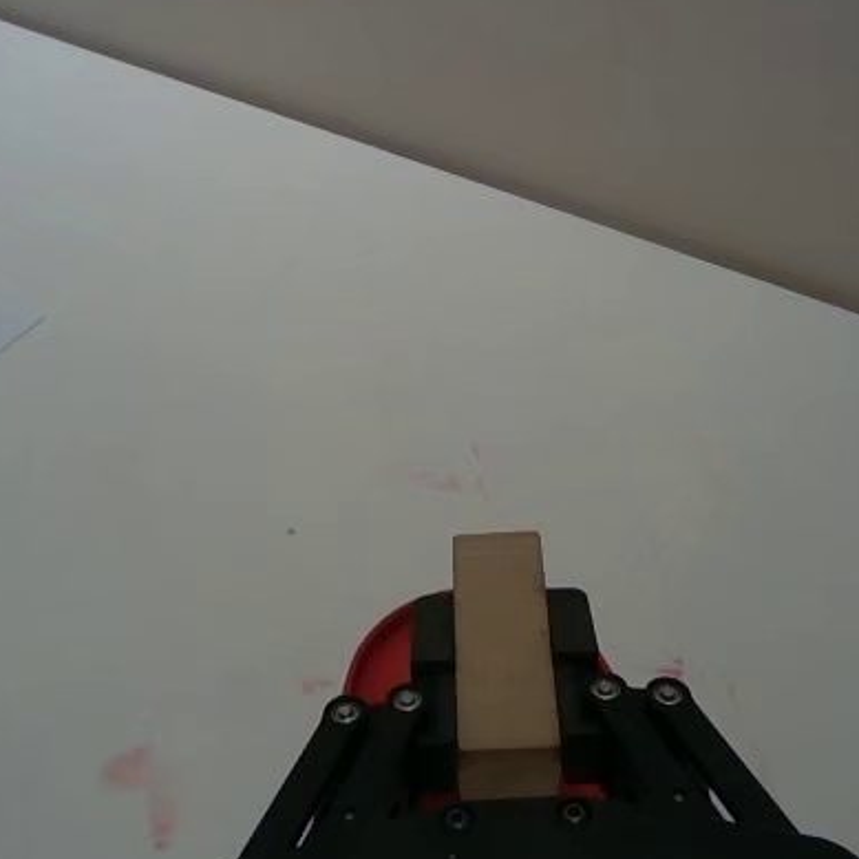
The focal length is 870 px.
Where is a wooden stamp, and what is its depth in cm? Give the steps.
Position in the image: (502, 661)
Opposite edges: (456, 666), (553, 663)
Size in the image = √((553 - 456)² + (666 - 663)²) = 97 px
Actual size ≈ 1.7 cm
Distance = focal length × actual size / size in the image = 870 × 1.7 / 97 = 15.2 cm
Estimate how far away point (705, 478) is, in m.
0.297
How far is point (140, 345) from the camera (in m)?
0.285
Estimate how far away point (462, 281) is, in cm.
34.7
